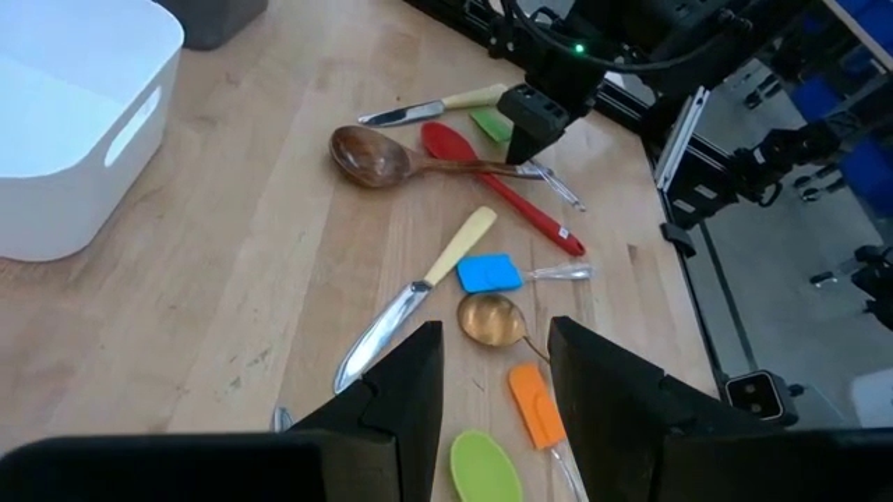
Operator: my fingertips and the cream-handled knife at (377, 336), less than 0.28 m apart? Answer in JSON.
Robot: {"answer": true}
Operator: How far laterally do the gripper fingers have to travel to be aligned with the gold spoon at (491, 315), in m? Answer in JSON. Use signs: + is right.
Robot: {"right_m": 0.021}
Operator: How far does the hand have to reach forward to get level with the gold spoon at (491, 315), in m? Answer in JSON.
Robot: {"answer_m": 0.216}
